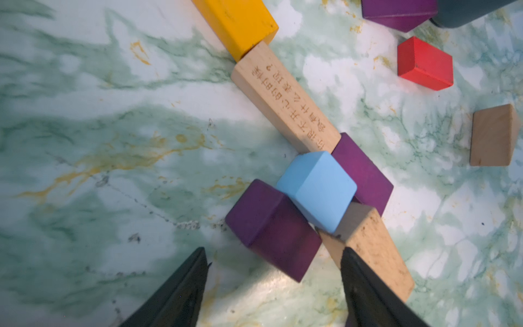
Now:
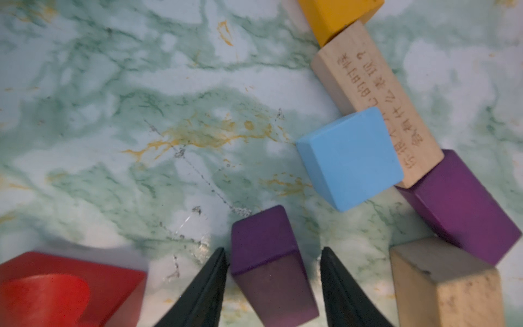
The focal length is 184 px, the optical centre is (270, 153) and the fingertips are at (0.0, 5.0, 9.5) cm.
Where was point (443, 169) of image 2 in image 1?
[342, 147]
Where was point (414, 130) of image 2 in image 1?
[318, 120]
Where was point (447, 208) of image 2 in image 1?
[350, 175]
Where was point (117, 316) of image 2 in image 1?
out of view
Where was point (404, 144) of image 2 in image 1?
[313, 132]
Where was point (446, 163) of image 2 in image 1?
[343, 142]
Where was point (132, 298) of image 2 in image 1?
out of view
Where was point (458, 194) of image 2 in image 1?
[354, 162]
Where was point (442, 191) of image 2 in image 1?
[345, 163]
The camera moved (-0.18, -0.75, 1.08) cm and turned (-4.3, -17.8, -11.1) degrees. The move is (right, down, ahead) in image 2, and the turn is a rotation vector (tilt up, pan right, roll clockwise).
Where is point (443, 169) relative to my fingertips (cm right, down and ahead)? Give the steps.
Same point in image 1: (342, 147)
Lens distortion: small, but non-square pixels can throw off triangulation
Depth ~ 9.2 cm
Right of the camera = (x - centre x) * depth / focal length = (443 - 270) * 9.2 / 184 = 8.7 cm
Down from the camera = (y - centre y) * depth / focal length = (169 - 153) * 9.2 / 184 = 0.8 cm
Offset = (right, down, depth) - fingertips = (8.7, 0.8, 9.2) - (0.0, 5.0, 9.5) = (8.7, -4.2, -0.3) cm
If I closed now, would that point be between the fingertips? no
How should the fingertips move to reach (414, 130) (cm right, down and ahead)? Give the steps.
Same point in image 1: (318, 120)
Lens distortion: small
Without the rotation = (318, 120) rotated by (4.3, 17.8, 11.1) degrees = (396, 117)
Parallax in x = 396 - 414 = -18 px
Pixels from centre = 396 - 270 = 126 px
Depth = (focal length * move right - pixels from centre * move ahead) / parallax = (184 * (-0.18) - 126 * 1.08) / (-18) = (-33.12 - 136.08) / (-18) = -169.2 / (-18) = 9.4 cm
Right of the camera = (x - centre x) * depth / focal length = (414 - 270) * 9.4 / 184 = 7.4 cm
Down from the camera = (y - centre y) * depth / focal length = (130 - 153) * 9.4 / 184 = -1.2 cm
Offset = (right, down, depth) - fingertips = (7.4, -1.2, 9.4) - (0.0, 5.0, 9.5) = (7.4, -6.2, -0.1) cm
If I closed now, would that point be between the fingertips? no
